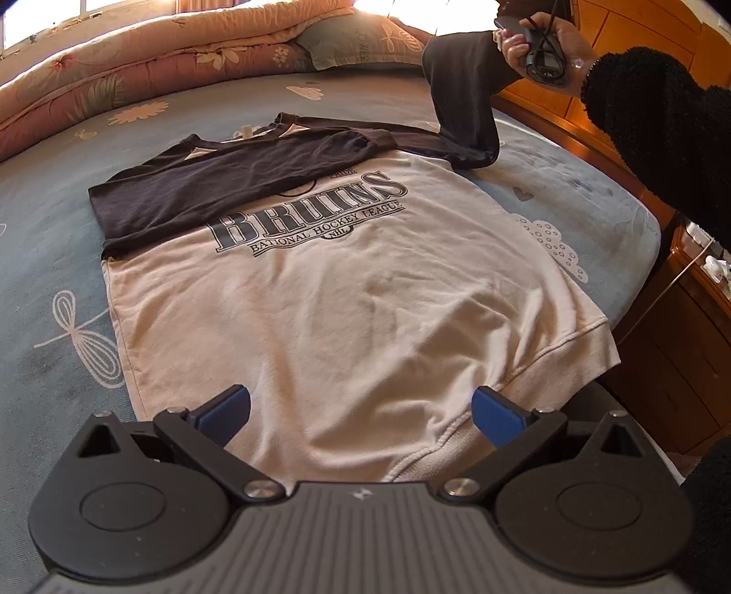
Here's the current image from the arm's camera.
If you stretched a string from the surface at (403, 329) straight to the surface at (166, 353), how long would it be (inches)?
~7.1 inches
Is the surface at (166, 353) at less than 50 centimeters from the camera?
yes
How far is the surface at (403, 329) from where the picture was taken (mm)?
~262 millimeters
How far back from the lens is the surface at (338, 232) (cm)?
~33.2 centimeters
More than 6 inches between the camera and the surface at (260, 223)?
yes
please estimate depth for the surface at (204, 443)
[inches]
~3.0 inches
